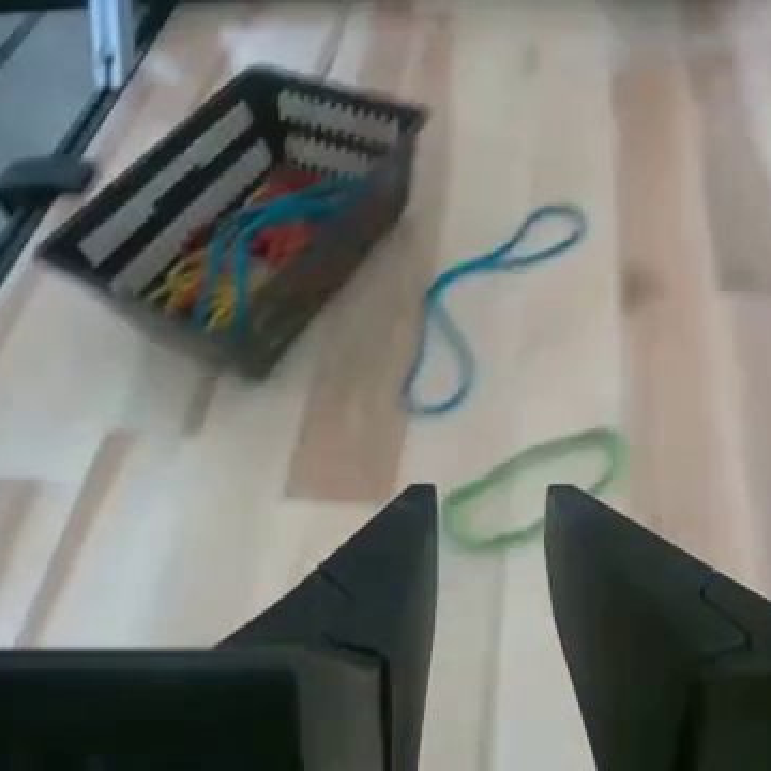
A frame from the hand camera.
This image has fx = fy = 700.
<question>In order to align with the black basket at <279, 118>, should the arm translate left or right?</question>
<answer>left</answer>
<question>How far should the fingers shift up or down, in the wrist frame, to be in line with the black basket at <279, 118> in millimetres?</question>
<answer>62 mm up</answer>
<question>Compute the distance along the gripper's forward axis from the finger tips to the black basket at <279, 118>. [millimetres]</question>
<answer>~298 mm</answer>
